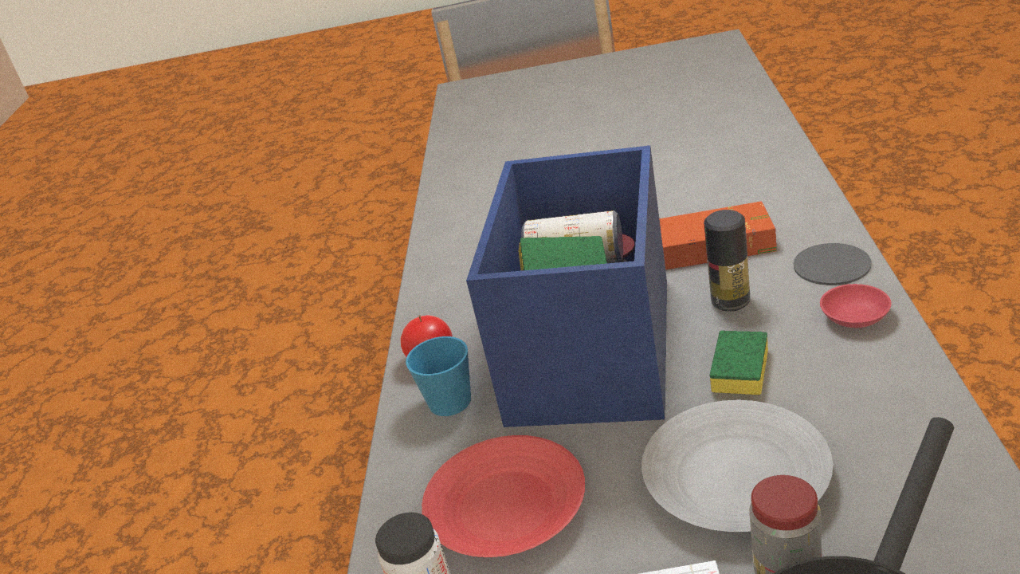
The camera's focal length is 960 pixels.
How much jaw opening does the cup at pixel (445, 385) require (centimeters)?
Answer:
My estimate is 6.9 centimeters.
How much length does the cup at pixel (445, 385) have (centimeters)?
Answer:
around 10.2 centimeters
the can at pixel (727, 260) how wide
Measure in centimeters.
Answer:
About 5.0 centimeters, judging by the image.
